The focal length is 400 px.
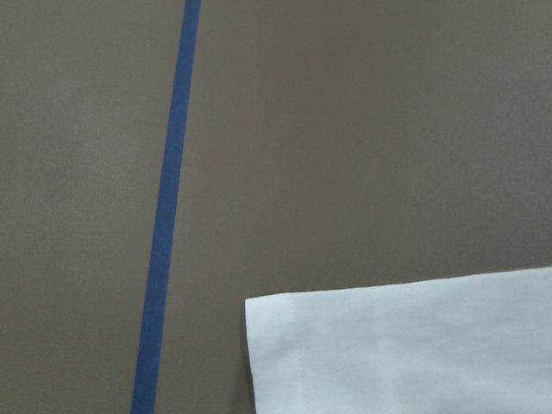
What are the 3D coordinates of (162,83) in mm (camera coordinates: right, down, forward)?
(-65, -72, 230)

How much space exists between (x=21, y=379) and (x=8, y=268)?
5.3 cm

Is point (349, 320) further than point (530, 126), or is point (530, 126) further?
point (530, 126)

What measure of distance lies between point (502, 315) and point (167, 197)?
0.536 feet

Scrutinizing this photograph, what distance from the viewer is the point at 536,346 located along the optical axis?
166 mm

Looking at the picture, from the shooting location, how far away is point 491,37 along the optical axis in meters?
0.229

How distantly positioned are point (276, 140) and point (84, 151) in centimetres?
10.3

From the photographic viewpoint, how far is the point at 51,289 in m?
0.188

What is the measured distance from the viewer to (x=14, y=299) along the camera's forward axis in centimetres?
18.7

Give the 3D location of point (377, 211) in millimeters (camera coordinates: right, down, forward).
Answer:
(49, 1, 193)

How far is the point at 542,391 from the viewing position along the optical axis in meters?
0.160

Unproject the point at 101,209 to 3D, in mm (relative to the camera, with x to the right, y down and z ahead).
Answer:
(-88, 0, 202)

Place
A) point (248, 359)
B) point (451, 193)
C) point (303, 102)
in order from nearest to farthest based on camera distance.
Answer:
point (248, 359) < point (451, 193) < point (303, 102)

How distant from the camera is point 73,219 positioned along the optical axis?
0.658 ft

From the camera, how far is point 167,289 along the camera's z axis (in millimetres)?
185

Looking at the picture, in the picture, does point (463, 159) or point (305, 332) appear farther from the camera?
point (463, 159)

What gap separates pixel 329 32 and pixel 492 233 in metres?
0.144

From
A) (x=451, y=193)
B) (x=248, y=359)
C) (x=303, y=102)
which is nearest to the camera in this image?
(x=248, y=359)

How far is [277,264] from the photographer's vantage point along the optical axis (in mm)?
186

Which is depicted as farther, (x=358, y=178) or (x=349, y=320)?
(x=358, y=178)

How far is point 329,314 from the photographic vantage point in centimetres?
17.6
